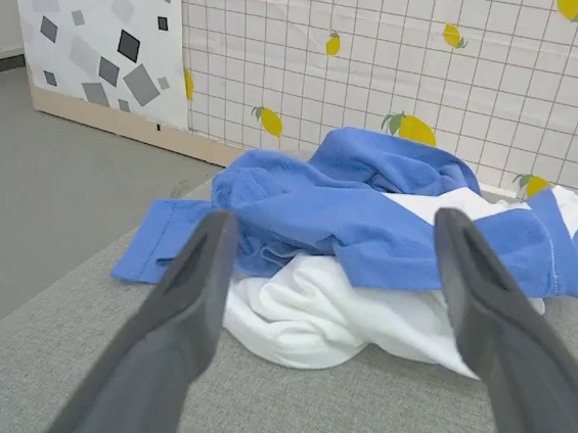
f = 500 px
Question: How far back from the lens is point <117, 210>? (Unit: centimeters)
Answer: It's roughly 113.4 centimeters from the lens.

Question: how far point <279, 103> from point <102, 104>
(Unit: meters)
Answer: About 0.571 meters.

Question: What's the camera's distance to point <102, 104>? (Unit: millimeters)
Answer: About 1403 millimeters from the camera.

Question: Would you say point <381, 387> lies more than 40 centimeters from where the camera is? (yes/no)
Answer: no

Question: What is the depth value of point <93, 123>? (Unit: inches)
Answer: Approximately 57.4 inches.

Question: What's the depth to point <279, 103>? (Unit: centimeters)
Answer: The depth is 113.0 centimeters.

